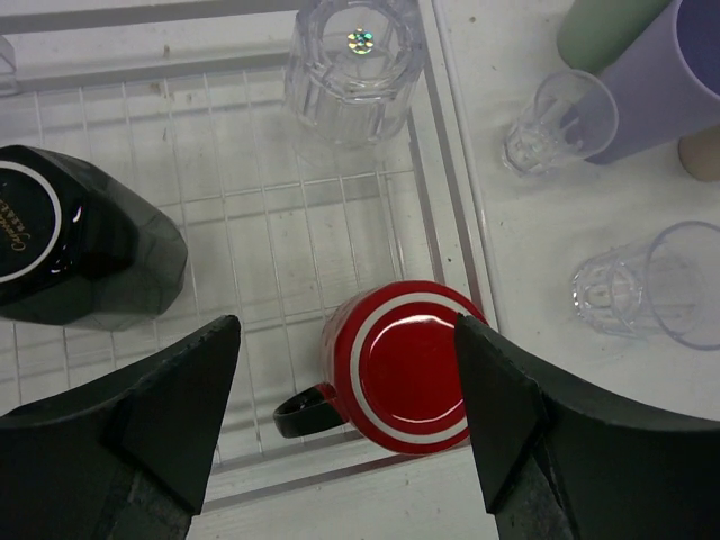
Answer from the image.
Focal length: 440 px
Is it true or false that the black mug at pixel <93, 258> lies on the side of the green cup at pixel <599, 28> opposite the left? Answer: false
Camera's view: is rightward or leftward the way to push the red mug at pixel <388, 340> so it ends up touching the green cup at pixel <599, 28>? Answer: rightward
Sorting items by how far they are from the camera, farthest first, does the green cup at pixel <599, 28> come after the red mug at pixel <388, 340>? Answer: no
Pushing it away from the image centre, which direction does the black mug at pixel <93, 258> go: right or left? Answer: left
